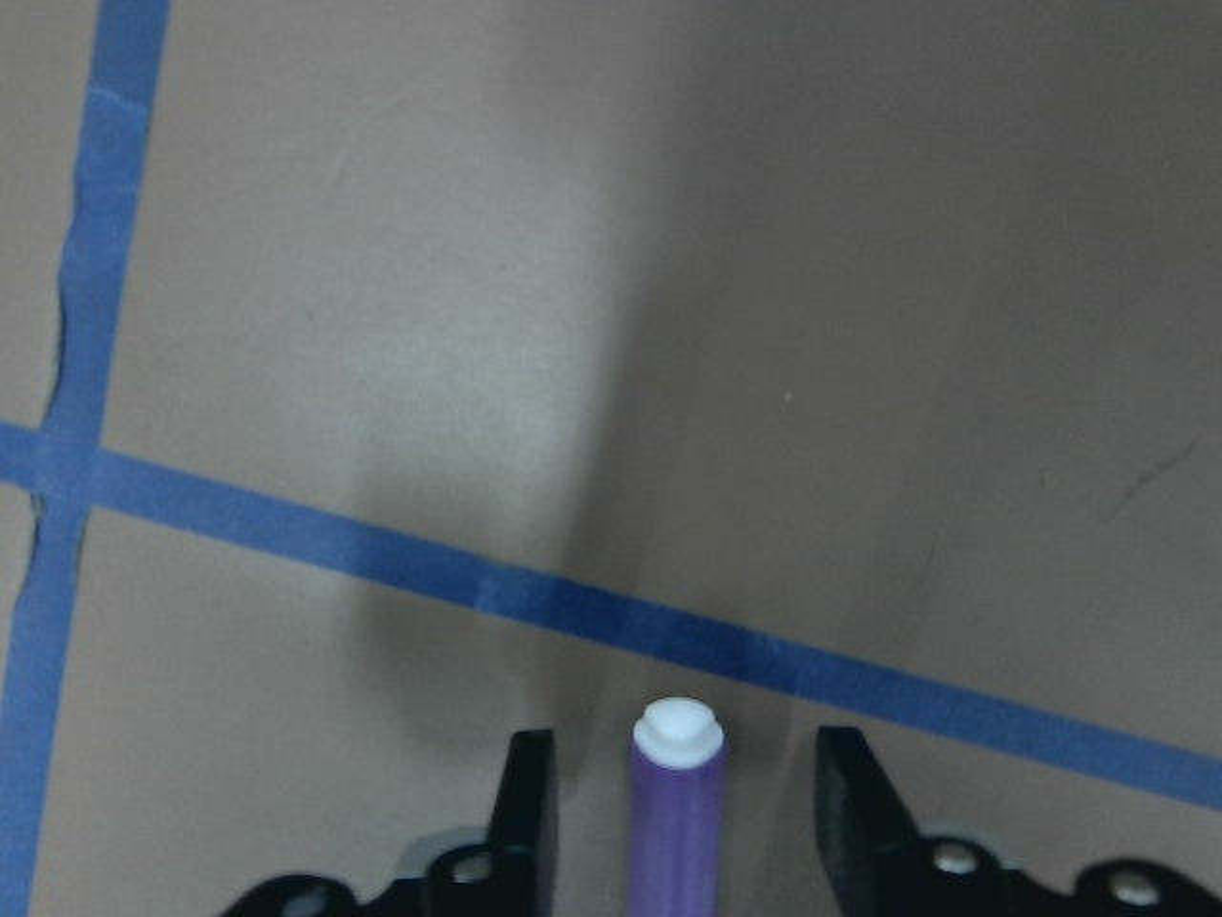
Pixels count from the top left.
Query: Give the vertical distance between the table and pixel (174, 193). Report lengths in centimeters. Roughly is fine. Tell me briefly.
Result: It's 0 centimeters up.
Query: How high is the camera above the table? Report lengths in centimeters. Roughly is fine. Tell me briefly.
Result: It's 14 centimeters up.
